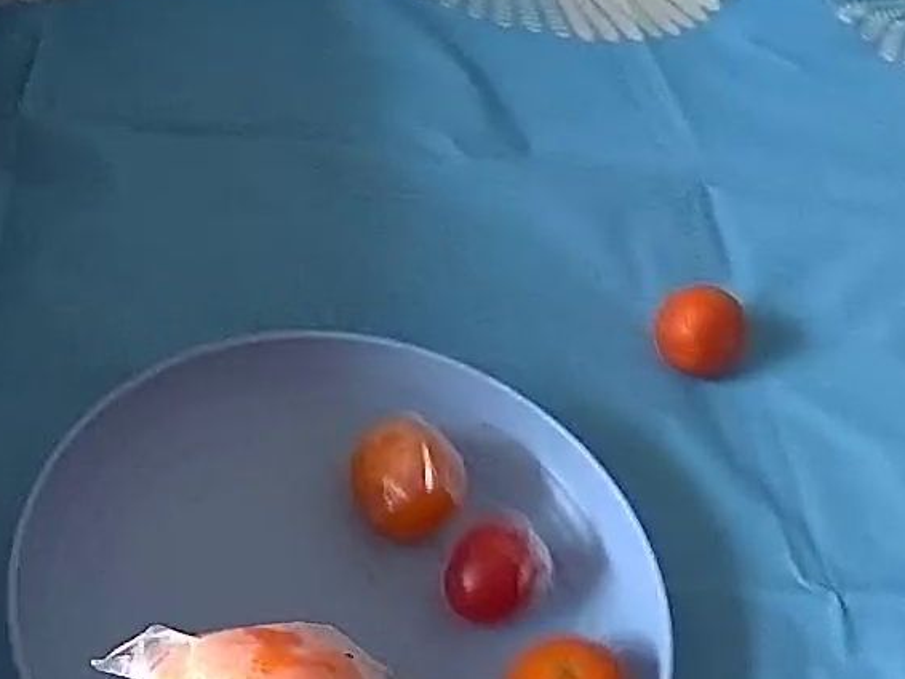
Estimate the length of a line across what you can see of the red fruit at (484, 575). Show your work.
Physical size ≈ 3.4 cm
Opposite edges: (446, 601), (538, 540)
Size in pixels = sqrt((538 - 446)^2 + (601 - 540)^2) = 110 px
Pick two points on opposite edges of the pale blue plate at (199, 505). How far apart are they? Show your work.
Physical size ≈ 20.1 cm
Opposite edges: (20, 520), (668, 613)
Size in pixels = sqrt((668 - 20)^2 + (613 - 520)^2) = 655 px
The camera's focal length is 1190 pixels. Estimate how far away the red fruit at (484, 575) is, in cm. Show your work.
Distance from the camera = focal length * physical size / size in pixels = 1190 * 3.4 / 110 = 36.8 cm
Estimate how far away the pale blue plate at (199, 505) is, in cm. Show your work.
Distance from the camera = focal length * physical size / size in pixels = 1190 * 20.1 / 655 = 36.5 cm
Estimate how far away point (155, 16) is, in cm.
55.1
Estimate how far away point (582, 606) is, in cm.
36.9
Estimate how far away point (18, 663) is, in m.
0.319
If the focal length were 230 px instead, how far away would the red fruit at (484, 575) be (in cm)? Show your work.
Distance from the camera = focal length * physical size / size in pixels = 230 * 3.4 / 110 = 7.1 cm
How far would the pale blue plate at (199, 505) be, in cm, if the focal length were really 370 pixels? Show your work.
Distance from the camera = focal length * physical size / size in pixels = 370 * 20.1 / 655 = 11.4 cm
